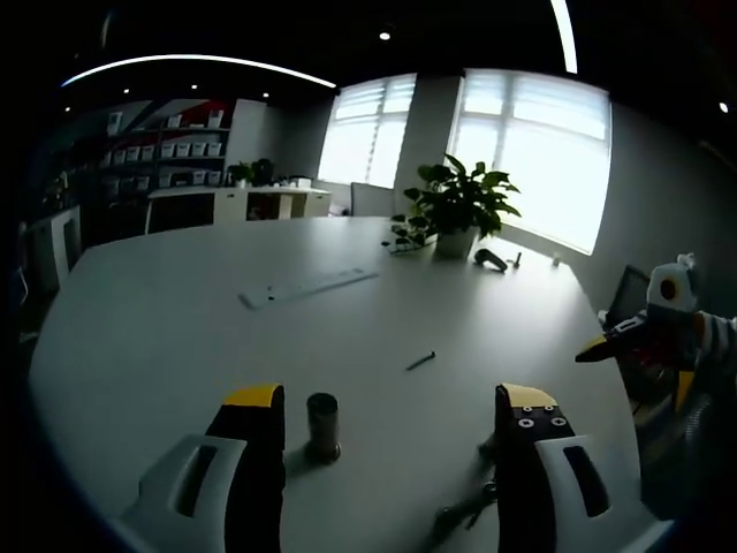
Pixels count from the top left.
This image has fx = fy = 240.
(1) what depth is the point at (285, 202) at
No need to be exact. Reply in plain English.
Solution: 3253 mm or so.
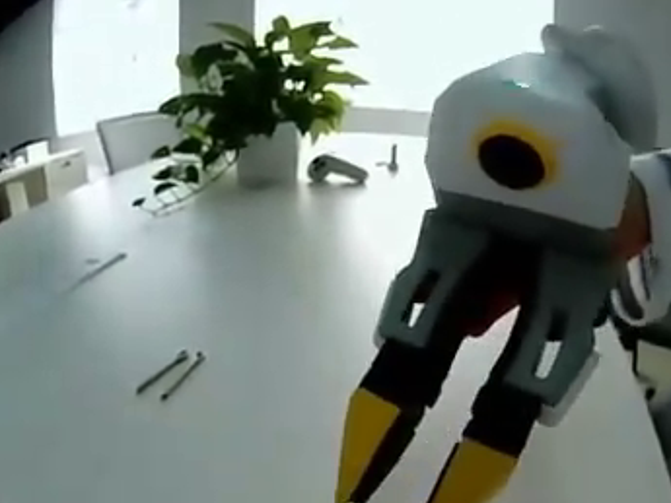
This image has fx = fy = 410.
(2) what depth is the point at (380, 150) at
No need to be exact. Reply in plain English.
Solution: 1346 mm or so.
